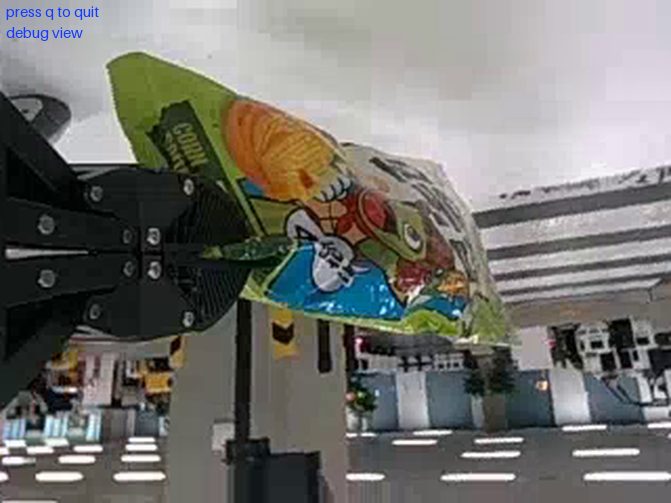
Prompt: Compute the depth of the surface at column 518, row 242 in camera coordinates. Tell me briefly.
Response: It's 10.8 ft away.

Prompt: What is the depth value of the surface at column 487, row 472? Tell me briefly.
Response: Somewhere near 25.8 ft.

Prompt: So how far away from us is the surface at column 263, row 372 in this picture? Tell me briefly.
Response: Looks like 7.7 ft.

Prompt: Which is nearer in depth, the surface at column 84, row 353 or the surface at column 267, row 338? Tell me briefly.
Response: That would be the surface at column 267, row 338.

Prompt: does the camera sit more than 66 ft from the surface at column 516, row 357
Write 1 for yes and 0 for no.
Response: 0

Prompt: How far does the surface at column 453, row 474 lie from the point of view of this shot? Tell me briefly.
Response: I'd say 26.1 ft.

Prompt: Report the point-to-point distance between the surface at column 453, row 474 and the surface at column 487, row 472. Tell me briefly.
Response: Just about 2.0 ft.

